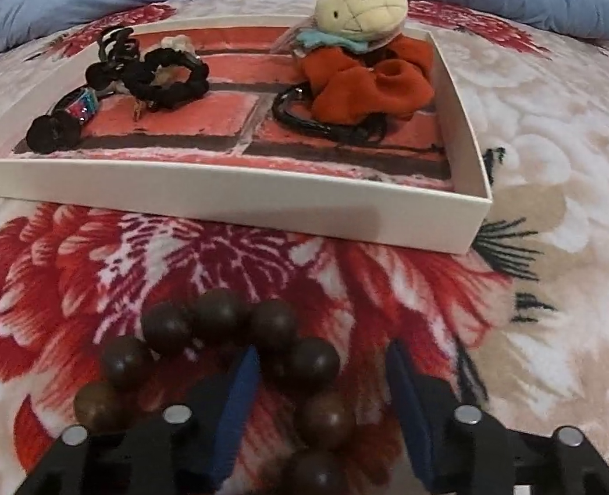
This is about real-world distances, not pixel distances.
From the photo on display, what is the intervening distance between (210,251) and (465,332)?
11.0 centimetres

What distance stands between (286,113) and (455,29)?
330 millimetres

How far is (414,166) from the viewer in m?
0.19

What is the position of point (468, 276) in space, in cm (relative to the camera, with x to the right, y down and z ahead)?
(7.0, 1.2, 14.3)

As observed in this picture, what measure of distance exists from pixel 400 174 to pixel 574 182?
0.398 feet

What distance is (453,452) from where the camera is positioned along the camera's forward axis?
6.5 centimetres

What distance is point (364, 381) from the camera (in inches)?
4.63

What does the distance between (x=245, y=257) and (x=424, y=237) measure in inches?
2.97

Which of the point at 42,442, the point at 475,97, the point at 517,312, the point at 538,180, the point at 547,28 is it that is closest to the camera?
the point at 42,442

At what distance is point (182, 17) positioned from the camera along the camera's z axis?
43.5 cm

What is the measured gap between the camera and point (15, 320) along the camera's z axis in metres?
0.12

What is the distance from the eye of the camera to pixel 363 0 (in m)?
0.17

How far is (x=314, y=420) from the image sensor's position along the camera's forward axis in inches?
3.89

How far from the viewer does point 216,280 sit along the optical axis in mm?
141

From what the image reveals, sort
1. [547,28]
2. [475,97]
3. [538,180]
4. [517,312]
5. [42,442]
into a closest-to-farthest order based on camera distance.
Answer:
[42,442] < [517,312] < [538,180] < [475,97] < [547,28]

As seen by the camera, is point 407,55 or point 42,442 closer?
point 42,442

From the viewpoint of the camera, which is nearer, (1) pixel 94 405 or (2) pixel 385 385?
(1) pixel 94 405

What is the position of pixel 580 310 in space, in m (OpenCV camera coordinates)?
(0.125, 0.028, 0.126)

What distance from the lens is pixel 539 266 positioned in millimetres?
144

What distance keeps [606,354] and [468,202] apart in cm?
9.6

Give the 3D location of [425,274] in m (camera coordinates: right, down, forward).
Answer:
(0.050, 0.011, 0.143)

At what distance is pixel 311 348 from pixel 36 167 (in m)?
0.17

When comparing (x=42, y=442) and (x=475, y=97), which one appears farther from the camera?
(x=475, y=97)
